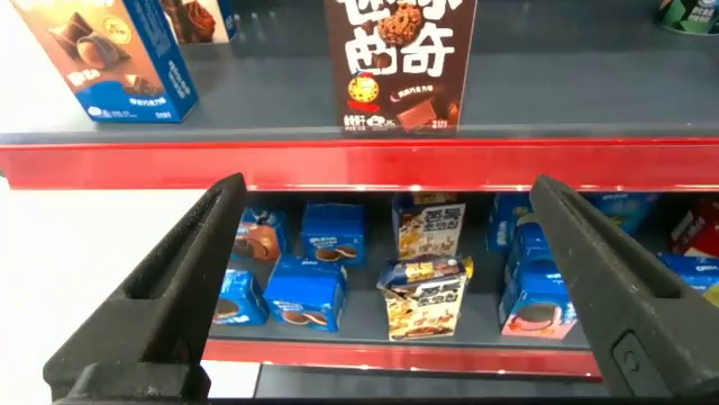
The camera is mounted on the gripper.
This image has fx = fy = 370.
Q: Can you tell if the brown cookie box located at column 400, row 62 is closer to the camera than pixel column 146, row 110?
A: yes
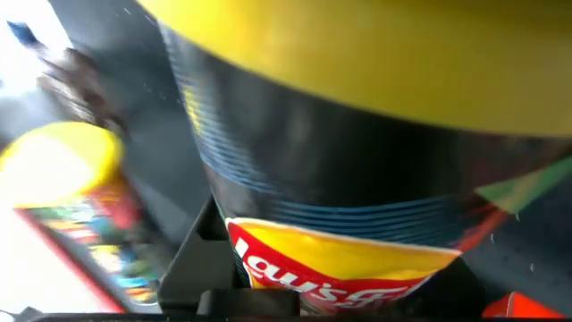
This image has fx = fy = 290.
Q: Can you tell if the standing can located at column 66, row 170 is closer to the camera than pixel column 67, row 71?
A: yes
